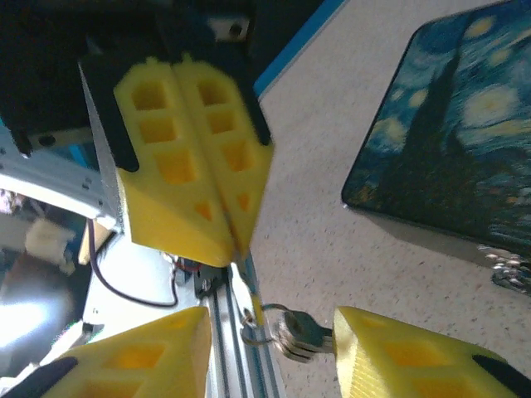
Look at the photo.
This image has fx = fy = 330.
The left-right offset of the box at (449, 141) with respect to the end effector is 121 millimeters right.
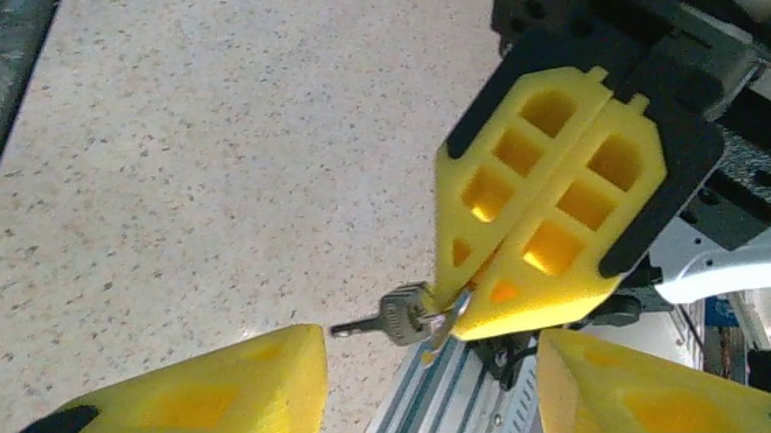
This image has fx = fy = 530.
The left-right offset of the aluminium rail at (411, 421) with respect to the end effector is 13 millimeters left.
